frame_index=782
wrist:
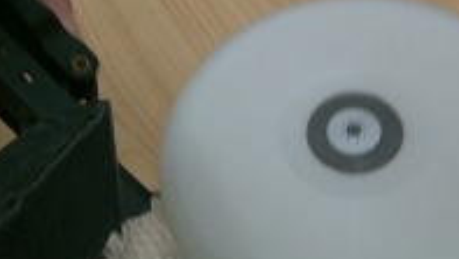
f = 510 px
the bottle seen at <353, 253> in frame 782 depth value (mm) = 86
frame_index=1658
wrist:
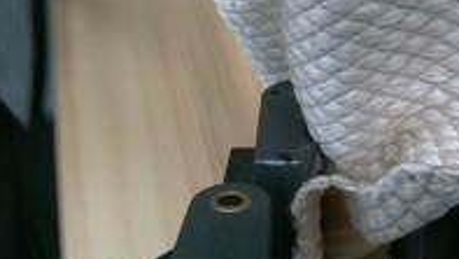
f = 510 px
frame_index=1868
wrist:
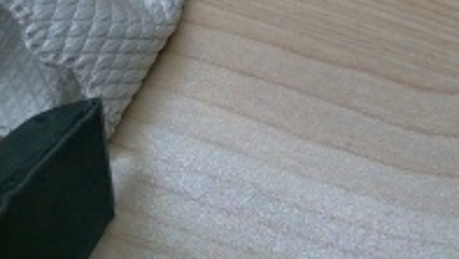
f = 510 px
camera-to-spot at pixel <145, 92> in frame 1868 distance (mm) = 112
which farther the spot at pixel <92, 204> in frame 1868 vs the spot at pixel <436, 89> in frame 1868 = spot at pixel <436, 89> in frame 1868
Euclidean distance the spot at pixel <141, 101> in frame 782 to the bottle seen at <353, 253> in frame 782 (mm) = 205
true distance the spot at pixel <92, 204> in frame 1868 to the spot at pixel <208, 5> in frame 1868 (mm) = 57
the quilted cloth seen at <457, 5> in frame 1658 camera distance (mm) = 57
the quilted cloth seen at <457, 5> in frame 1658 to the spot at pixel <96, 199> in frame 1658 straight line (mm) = 185
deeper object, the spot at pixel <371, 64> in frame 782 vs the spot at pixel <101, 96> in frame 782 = spot at pixel <101, 96> in frame 782
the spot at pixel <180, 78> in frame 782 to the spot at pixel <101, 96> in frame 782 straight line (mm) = 44
